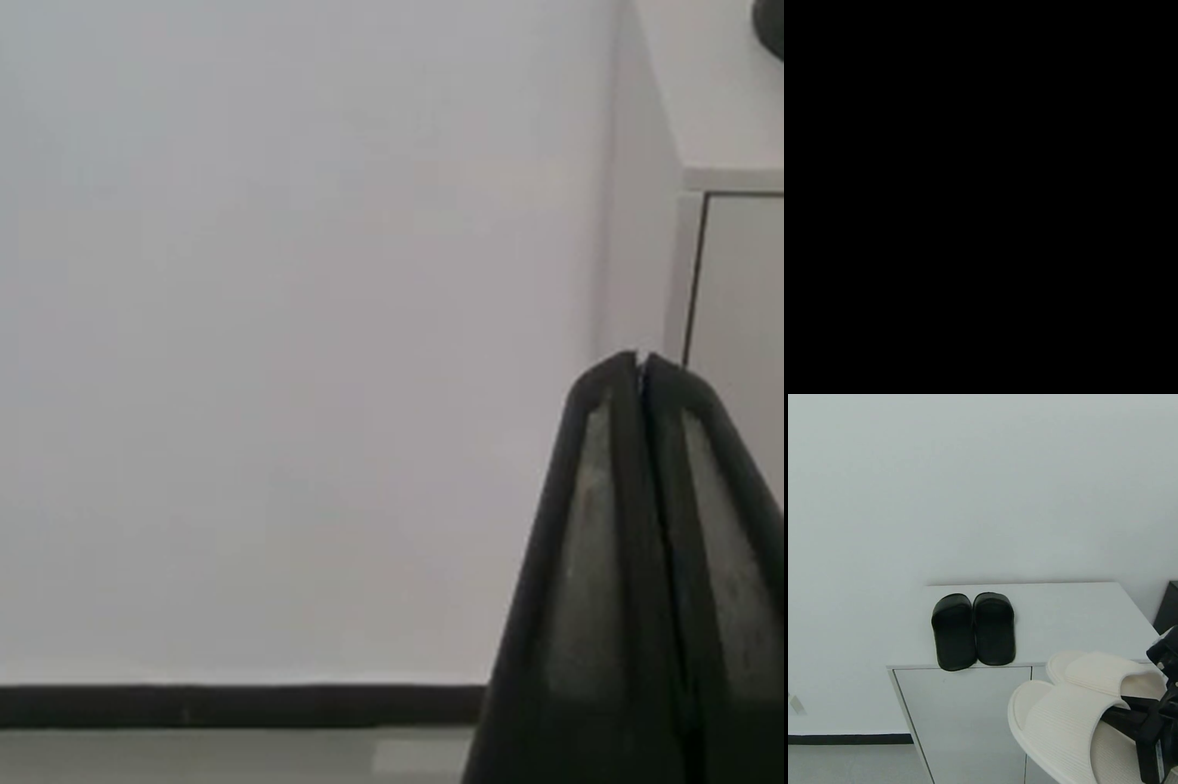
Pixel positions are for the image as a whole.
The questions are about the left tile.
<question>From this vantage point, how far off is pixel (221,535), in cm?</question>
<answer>76.4 cm</answer>
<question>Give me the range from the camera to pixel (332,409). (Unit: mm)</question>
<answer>686 mm</answer>
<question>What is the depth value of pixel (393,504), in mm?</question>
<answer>732 mm</answer>
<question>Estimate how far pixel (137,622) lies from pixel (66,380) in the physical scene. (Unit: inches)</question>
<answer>9.2 in</answer>
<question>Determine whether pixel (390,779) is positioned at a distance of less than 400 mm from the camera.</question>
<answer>No</answer>
